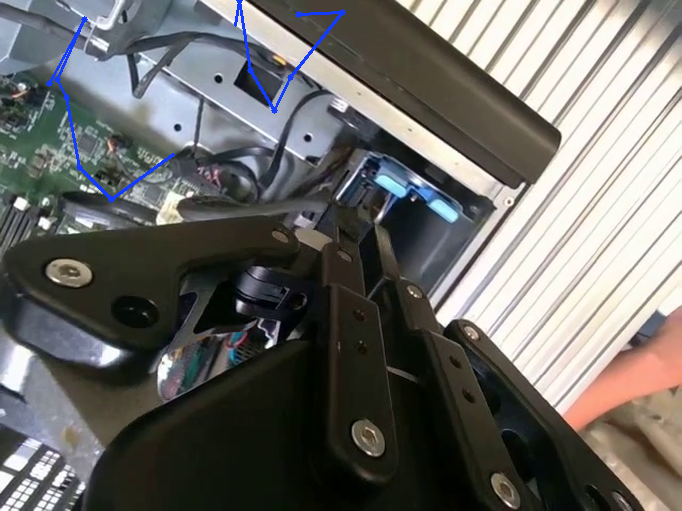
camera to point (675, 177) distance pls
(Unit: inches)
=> 15.2
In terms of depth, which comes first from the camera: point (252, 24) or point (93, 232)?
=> point (93, 232)
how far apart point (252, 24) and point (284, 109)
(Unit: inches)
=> 3.0
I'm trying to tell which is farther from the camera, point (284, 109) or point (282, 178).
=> point (282, 178)
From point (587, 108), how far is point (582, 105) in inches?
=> 0.2
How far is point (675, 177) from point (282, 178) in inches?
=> 14.2
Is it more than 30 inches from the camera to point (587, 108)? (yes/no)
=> no
